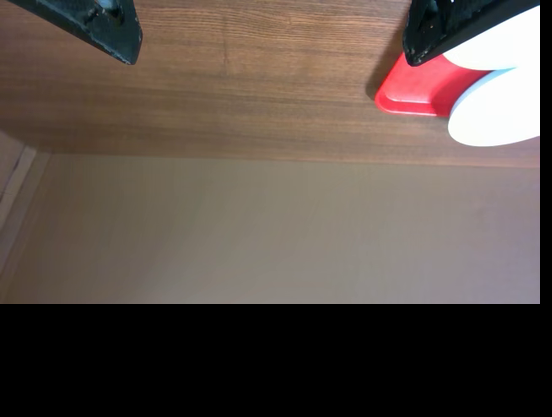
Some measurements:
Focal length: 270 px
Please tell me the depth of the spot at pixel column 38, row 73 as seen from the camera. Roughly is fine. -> Estimated at 380 millimetres.
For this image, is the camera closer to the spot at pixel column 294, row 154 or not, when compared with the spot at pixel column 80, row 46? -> no
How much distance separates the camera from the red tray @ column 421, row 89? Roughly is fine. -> Its depth is about 383 millimetres.
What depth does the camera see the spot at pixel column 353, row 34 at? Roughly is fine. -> Its depth is about 308 millimetres.
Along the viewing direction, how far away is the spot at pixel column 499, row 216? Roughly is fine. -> Depth: 580 millimetres.
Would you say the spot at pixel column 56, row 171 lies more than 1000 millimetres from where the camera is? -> no
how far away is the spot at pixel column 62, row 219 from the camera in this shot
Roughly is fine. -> That's 544 millimetres.
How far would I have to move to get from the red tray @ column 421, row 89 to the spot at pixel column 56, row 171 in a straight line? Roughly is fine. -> About 722 millimetres, straight-line.
